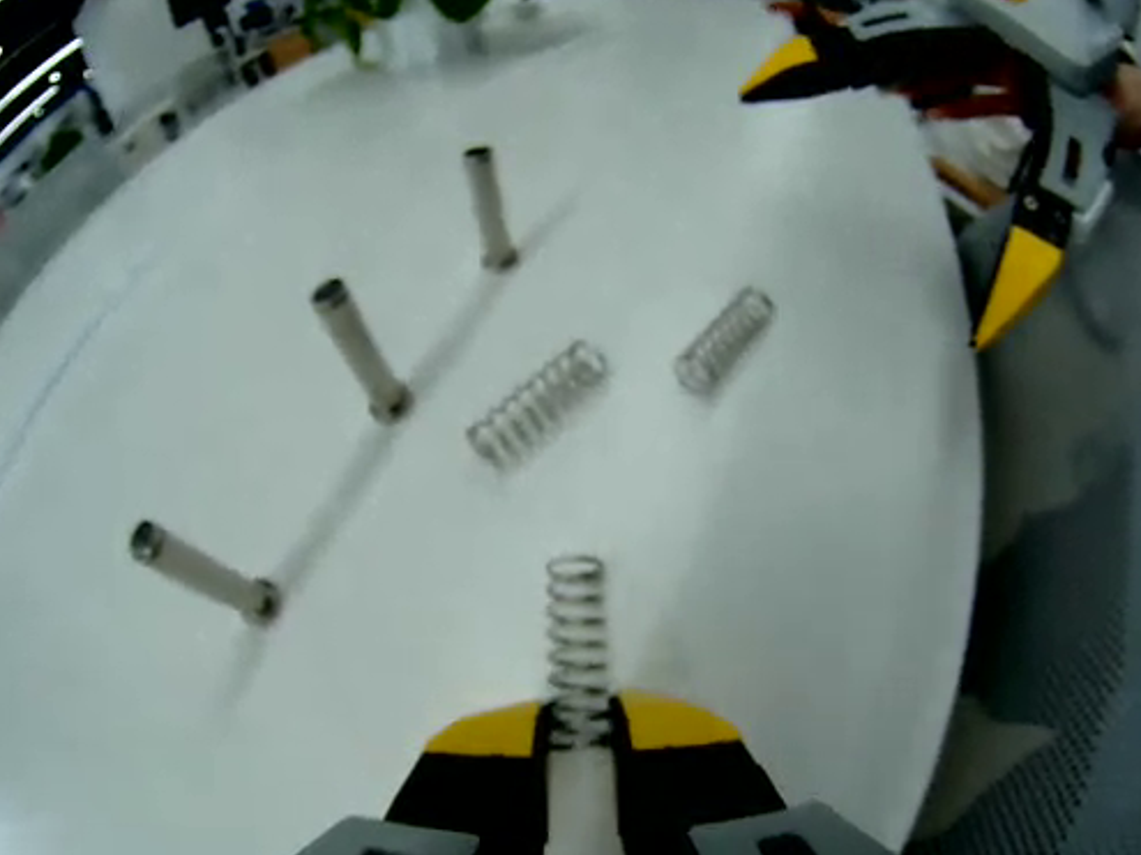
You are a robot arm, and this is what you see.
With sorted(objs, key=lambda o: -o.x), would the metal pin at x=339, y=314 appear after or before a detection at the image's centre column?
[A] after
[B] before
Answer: A
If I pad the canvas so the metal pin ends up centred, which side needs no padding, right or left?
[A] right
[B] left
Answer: A
